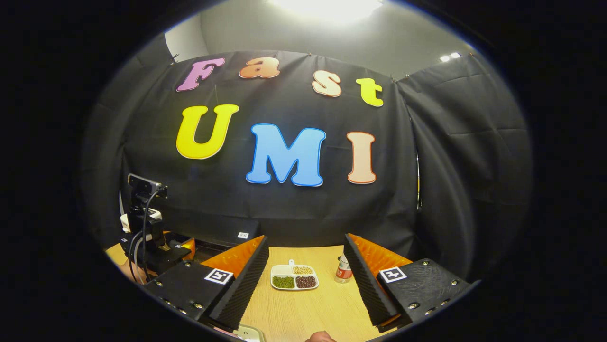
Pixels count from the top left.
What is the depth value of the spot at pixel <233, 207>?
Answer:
About 565 millimeters.
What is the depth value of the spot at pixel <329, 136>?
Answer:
About 653 millimeters.
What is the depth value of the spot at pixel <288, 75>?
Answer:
About 646 millimeters.
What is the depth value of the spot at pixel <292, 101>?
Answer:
About 632 millimeters.
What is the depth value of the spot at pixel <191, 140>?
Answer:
About 528 millimeters.
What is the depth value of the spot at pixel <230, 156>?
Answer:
About 568 millimeters.
